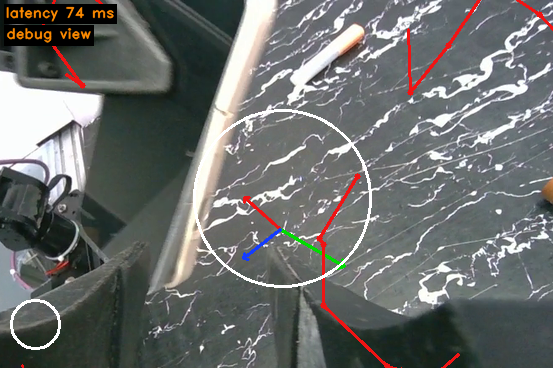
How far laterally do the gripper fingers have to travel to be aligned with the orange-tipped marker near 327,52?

15.4 centimetres right

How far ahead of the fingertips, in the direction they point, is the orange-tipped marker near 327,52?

40.3 centimetres

